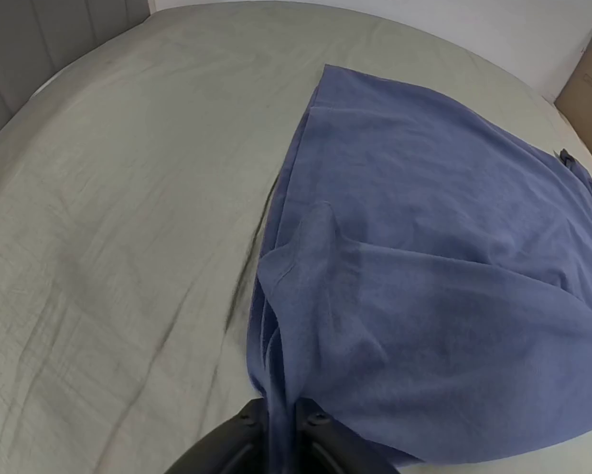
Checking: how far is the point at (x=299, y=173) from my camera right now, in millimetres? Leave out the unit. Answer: 194
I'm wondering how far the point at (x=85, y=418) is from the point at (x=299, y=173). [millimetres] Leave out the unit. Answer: 207
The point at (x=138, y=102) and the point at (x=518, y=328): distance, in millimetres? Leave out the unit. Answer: 405
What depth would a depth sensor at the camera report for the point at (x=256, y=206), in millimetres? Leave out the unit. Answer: 177
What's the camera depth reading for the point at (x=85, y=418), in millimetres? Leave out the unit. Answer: 92
